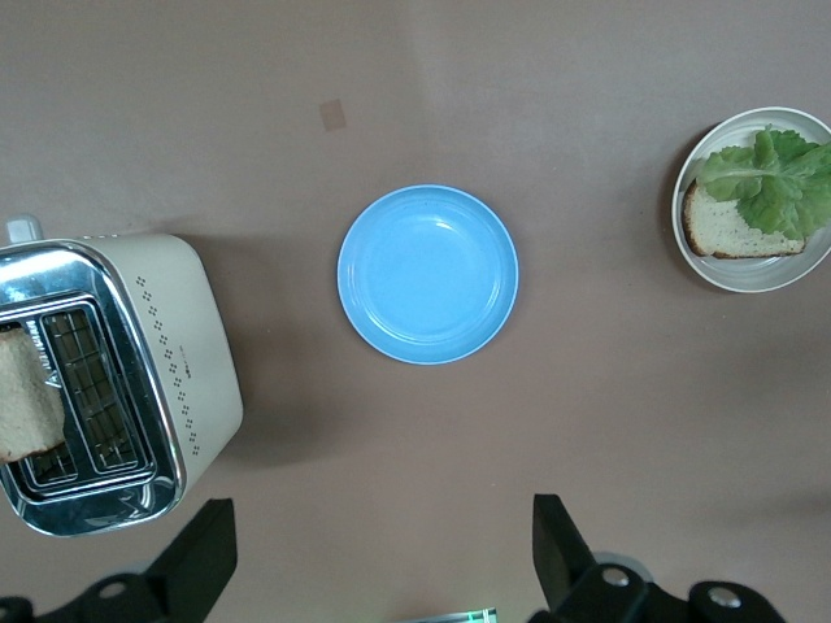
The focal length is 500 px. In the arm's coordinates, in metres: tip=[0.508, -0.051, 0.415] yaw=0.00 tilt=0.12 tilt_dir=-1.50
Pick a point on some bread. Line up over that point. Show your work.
Bread: at (30, 403)
Where the gripper would land: (407, 294)
Gap right in the picture ≈ -0.302 m
Gap up in the picture ≈ -0.051 m
Picture right, in the arm's axes = (cos(yaw), sin(yaw)) = (cos(0.00), sin(0.00)) = (1.000, 0.000)
Picture up, in the arm's axes = (-sin(yaw), cos(yaw)) = (0.000, 1.000)
Move = gap right × picture right + gap up × picture up = -0.302 × (1.000, 0.000) + (-0.051) × (0.000, 1.000) = (-0.302, -0.051) m
Target = tip + move = (0.508, -0.051) + (-0.302, -0.051) = (0.206, -0.102) m
Distance to move = √((-0.302)² + (-0.051)²) = 0.306 m
Already lined up (within 0.02 m)? 0.306 ≥ 0.02, so no
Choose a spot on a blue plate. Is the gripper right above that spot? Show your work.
Blue plate: at (429, 269)
Where the gripper would land: (407, 294)
Gap right in the picture ≈ 0.026 m
Gap up in the picture ≈ 0.029 m
Picture right, in the arm's axes = (cos(yaw), sin(yaw)) = (cos(0.00), sin(0.00)) = (1.000, 0.000)
Picture up, in the arm's axes = (-sin(yaw), cos(yaw)) = (0.000, 1.000)
Move = gap right × picture right + gap up × picture up = 0.026 × (1.000, 0.000) + 0.029 × (0.000, 1.000) = (0.026, 0.029) m
Target = tip + move = (0.508, -0.051) + (0.026, 0.029) = (0.534, -0.022) m
Distance to move = √(0.026² + 0.029²) = 0.039 m
Lined up (within 0.02 m)? 0.039 ≥ 0.02, so no
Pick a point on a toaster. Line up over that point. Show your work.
Toaster: at (117, 312)
Where the gripper would land: (407, 294)
Gap right in the picture ≈ -0.225 m
Gap up in the picture ≈ 0.021 m (measured parallel to the ground, though from here the point appears below the landing spot)
Picture right, in the arm's axes = (cos(yaw), sin(yaw)) = (cos(0.00), sin(0.00)) = (1.000, 0.000)
Picture up, in the arm's axes = (-sin(yaw), cos(yaw)) = (0.000, 1.000)
Move = gap right × picture right + gap up × picture up = -0.225 × (1.000, 0.000) + 0.021 × (0.000, 1.000) = (-0.225, 0.021) m
Target = tip + move = (0.508, -0.051) + (-0.225, 0.021) = (0.283, -0.030) m
Distance to move = √((-0.225)² + 0.021²) = 0.226 m
Already lined up (within 0.02 m)? 0.226 ≥ 0.02, so no
